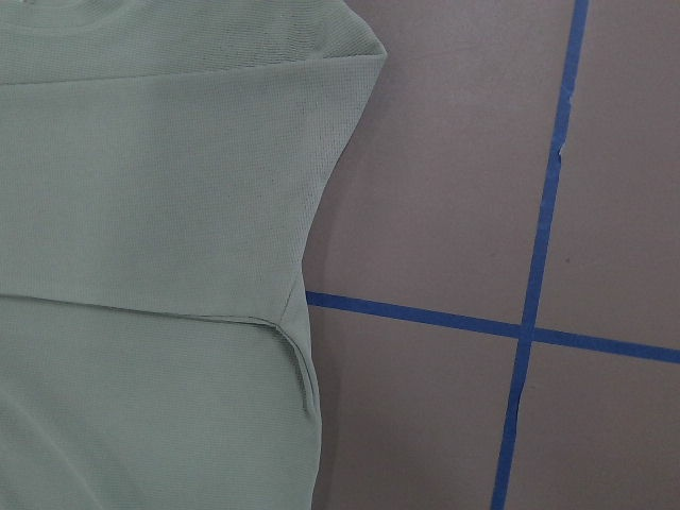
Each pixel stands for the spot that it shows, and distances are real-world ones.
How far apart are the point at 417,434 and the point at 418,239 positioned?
0.464 ft

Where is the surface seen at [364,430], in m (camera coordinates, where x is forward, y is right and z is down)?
(0.357, 0.017, 0.129)

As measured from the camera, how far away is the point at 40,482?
0.351 m

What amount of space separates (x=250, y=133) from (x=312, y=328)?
0.492ft

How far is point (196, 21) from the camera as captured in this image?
360 mm

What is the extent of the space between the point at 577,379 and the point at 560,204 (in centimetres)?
12.8

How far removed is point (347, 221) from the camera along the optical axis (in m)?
0.360

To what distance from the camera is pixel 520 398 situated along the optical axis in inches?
14.06

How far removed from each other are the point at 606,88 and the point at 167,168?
1.070ft

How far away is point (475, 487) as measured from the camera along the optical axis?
1.170ft

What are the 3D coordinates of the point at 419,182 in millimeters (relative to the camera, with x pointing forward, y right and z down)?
(359, 57, -52)

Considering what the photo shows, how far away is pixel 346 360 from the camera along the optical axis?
1.175 ft

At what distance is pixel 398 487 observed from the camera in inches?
14.04

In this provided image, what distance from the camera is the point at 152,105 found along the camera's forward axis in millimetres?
358

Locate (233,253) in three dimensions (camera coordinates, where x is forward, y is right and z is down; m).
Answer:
(0.355, -0.078, 0.000)

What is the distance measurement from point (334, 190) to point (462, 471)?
225 millimetres

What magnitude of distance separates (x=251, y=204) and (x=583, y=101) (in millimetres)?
255

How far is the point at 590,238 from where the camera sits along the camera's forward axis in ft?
1.176
